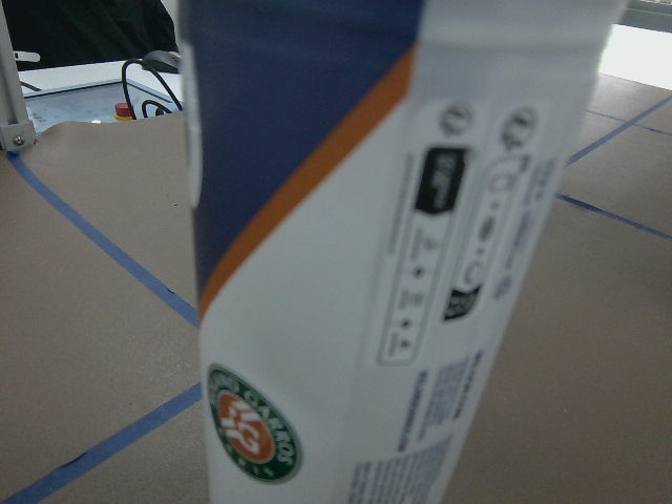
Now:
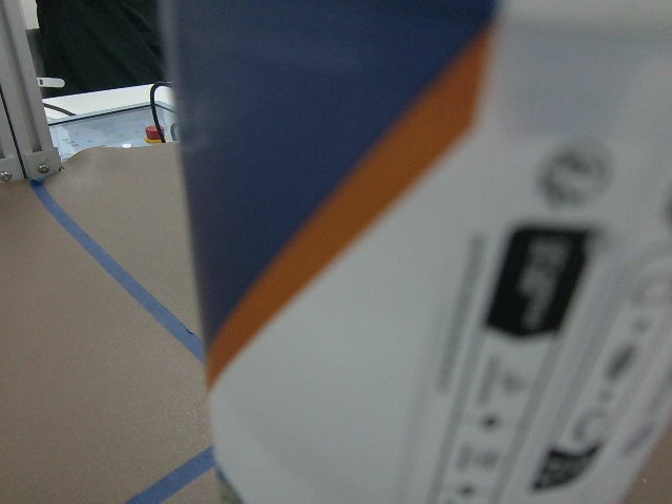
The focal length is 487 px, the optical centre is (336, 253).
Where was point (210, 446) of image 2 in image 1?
[195, 383]
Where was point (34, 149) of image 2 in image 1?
[9, 121]
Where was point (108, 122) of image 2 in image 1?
[75, 98]
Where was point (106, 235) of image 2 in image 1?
[86, 205]
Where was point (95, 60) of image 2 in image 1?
[58, 34]
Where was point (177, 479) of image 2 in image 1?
[166, 412]
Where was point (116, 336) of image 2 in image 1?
[102, 295]
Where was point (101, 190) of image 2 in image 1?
[77, 163]
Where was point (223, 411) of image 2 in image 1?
[219, 321]
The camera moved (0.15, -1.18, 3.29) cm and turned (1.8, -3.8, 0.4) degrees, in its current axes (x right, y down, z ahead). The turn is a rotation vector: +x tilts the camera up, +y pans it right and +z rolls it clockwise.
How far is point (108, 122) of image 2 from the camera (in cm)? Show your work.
Same point in image 1: (75, 98)
Lens distortion: small
Without the rotation = (75, 98) rotated by (-1.8, 3.8, -0.4) degrees = (116, 121)
Disparity in x = 116 - 108 = 8 px, too small to triangulate
Estimated depth ≈ 85.3 cm
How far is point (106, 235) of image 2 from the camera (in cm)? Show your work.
Same point in image 1: (86, 205)
Lens distortion: small
Without the rotation = (86, 205) rotated by (-1.8, 3.8, -0.4) degrees = (126, 223)
Disparity in x = 126 - 106 = 20 px
Pixels from centre = 126 - 336 = -210 px
Depth = (focal length · move right - pixels from centre · move ahead) / disparity = (487 · 0.15 - (-210) · 3.29) / 20 = (73.05 - (-690.9)) / 20 = 763.95 / 20 = 38.2 cm
